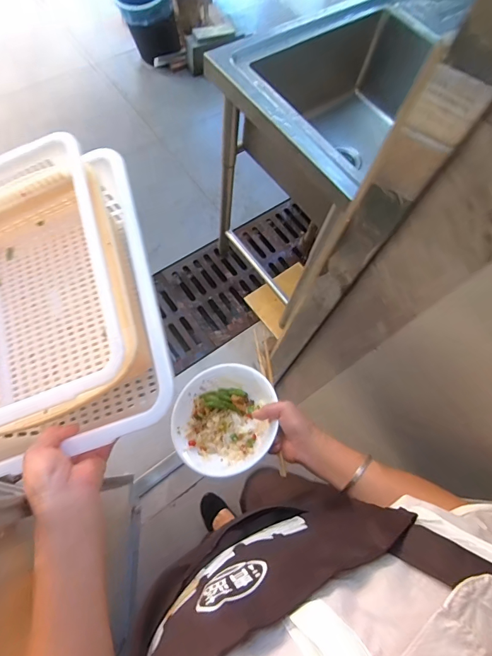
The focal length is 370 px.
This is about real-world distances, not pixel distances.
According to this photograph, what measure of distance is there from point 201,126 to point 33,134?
2.794ft

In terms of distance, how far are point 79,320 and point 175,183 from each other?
4.888ft

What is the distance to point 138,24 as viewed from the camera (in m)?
1.863

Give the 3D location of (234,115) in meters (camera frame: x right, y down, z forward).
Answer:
(-0.030, -0.576, 1.011)

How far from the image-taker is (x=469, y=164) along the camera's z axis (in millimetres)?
313

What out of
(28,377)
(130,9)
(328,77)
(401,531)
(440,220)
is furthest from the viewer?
(130,9)

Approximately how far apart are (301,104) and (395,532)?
160.0 cm

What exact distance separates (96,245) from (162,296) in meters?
1.111

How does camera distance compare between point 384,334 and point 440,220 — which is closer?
point 440,220

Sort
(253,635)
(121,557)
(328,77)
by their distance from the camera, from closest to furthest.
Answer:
(253,635), (121,557), (328,77)

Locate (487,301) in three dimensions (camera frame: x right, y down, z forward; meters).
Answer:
(0.250, -0.027, 0.386)

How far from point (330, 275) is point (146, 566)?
1.188 meters

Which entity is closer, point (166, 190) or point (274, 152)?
point (274, 152)

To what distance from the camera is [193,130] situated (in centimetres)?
182.0

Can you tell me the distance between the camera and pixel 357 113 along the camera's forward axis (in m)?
1.353

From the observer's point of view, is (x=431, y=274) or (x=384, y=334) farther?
(x=384, y=334)

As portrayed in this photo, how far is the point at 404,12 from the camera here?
1033 millimetres

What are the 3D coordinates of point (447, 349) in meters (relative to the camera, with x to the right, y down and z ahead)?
(0.252, 0.027, 0.468)

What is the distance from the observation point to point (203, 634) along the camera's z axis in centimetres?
23.7

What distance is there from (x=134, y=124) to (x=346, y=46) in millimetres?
1151

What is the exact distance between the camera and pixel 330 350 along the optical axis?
0.705 m

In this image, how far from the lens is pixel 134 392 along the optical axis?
0.416 m

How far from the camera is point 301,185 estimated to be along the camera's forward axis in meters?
0.947
